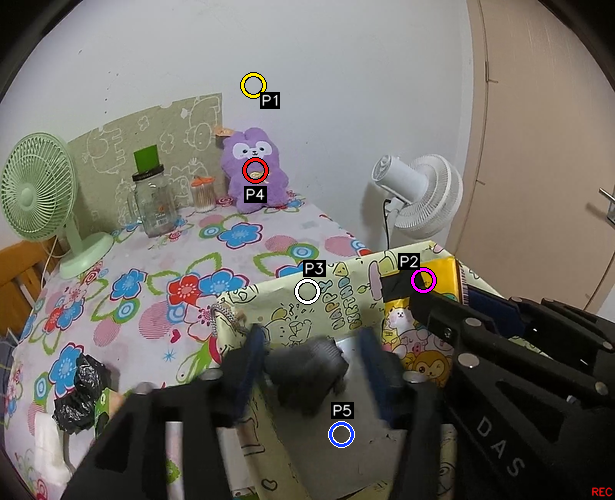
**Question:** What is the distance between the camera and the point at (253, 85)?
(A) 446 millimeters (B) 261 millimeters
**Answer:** A

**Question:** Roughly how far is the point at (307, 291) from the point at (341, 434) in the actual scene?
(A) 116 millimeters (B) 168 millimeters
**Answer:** A

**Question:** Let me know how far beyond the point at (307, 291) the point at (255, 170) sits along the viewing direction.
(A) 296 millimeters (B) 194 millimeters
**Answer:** A

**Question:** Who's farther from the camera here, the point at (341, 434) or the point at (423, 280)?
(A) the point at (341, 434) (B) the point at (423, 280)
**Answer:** A

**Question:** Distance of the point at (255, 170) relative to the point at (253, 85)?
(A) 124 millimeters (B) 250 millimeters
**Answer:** B

